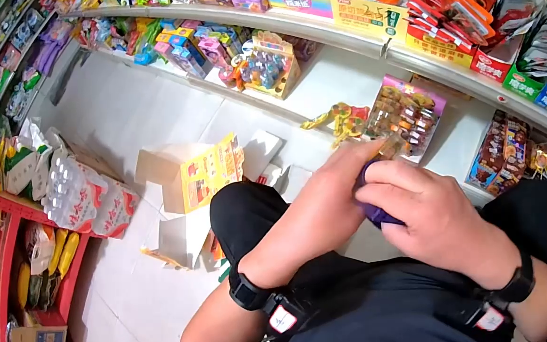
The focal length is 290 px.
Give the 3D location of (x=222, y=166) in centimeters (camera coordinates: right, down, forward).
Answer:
(-19.0, -1.9, 106.0)

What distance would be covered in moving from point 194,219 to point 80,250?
706 millimetres

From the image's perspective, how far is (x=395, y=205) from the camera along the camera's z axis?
239 millimetres

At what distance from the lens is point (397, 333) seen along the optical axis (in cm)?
25.1

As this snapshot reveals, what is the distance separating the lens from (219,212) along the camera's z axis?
554 millimetres

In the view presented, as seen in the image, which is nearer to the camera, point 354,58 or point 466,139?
point 466,139

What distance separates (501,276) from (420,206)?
119mm

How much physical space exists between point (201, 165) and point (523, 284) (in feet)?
3.567

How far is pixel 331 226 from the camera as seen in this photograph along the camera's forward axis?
27.4 centimetres

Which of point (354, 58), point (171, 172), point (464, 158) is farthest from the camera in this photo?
point (171, 172)

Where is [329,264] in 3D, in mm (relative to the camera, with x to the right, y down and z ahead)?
(101, 178, 525)

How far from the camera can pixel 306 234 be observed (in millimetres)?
275

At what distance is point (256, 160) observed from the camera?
114.2 cm

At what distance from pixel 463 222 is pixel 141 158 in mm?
1049

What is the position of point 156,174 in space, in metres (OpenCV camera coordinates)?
(-0.459, 0.010, 1.068)

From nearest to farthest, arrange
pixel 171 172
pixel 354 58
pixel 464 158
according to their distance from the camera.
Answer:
pixel 464 158
pixel 354 58
pixel 171 172

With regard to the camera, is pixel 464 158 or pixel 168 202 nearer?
pixel 464 158

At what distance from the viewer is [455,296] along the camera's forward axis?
0.868 ft

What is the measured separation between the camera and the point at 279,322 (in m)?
0.287

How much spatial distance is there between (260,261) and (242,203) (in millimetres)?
259

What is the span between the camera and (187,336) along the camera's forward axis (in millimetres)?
320

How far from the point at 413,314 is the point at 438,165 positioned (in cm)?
63.1
